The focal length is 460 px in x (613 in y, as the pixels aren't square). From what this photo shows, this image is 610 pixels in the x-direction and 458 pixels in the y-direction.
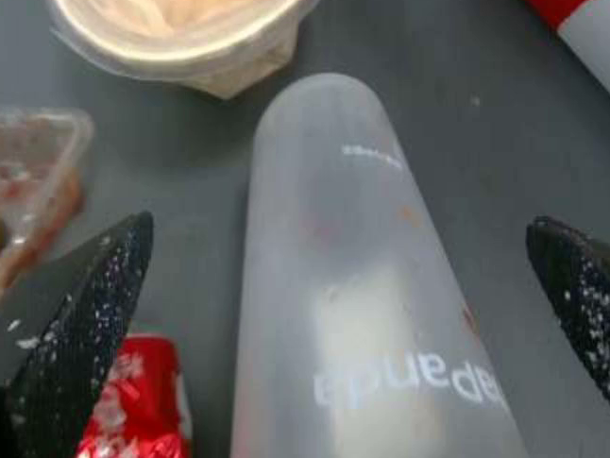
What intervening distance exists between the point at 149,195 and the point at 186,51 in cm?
7.9

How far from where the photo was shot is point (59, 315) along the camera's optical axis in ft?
0.26

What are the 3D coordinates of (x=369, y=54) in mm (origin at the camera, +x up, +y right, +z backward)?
(72, 35, -248)

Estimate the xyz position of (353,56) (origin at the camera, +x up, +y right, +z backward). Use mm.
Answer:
(71, 26, -249)

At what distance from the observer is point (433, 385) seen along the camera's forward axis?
0.296 ft

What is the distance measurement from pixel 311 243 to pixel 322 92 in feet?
0.19

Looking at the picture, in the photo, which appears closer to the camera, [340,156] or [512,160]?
[340,156]

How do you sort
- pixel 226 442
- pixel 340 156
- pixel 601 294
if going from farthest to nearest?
pixel 226 442 → pixel 340 156 → pixel 601 294

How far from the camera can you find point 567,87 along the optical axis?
0.726 feet

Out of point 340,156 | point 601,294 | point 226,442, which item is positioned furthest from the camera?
point 226,442

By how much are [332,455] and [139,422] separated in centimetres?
8.1

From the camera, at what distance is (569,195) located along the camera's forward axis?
0.641ft

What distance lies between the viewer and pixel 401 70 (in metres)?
0.24

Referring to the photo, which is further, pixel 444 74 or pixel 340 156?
pixel 444 74

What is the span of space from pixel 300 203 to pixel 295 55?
0.14m

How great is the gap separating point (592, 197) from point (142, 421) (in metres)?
0.19

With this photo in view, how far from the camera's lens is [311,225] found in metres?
0.12

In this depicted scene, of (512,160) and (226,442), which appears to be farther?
(512,160)

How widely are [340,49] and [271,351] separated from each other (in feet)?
0.58

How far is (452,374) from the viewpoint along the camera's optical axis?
0.304 ft

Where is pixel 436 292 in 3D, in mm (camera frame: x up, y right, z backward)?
(-11, 30, -107)

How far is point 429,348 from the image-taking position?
0.313 feet

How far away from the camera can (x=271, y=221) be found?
134 mm
